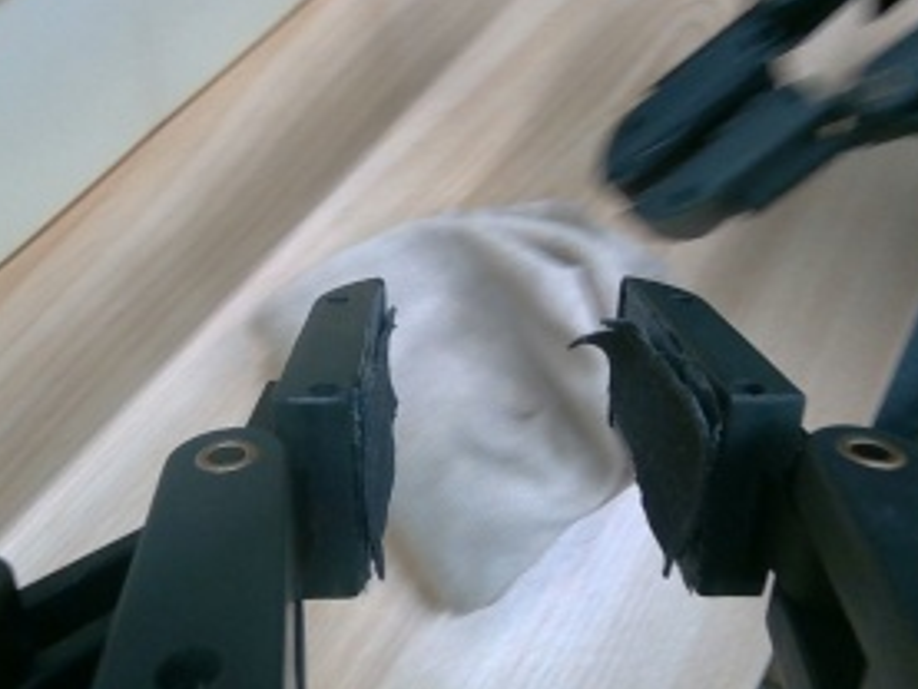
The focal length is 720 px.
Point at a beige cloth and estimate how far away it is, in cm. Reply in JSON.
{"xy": [468, 511], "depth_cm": 17.4}
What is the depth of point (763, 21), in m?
0.133
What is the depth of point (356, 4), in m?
0.220
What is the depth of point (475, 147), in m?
0.214
